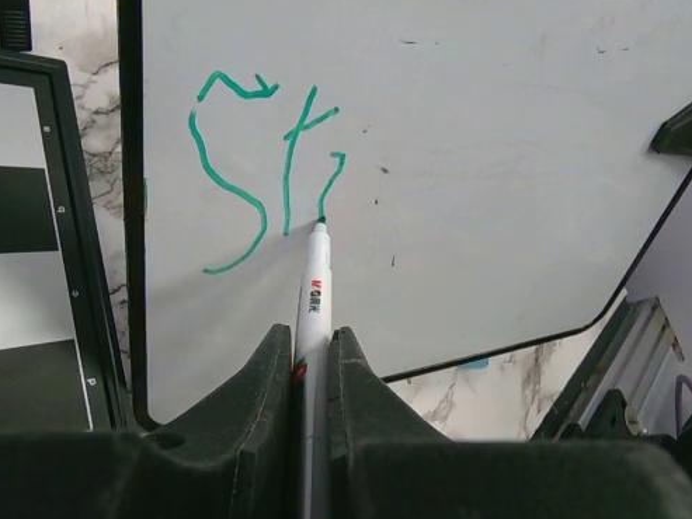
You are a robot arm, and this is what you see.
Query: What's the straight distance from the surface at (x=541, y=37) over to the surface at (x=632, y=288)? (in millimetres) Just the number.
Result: 608
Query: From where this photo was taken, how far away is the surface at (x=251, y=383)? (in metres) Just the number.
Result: 0.103
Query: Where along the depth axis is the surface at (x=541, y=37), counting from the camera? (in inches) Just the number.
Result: 8.1
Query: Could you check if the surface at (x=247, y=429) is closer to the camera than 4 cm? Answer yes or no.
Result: no
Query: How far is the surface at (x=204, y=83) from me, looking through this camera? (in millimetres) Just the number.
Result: 160
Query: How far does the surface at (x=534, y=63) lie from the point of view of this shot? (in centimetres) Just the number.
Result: 21.1
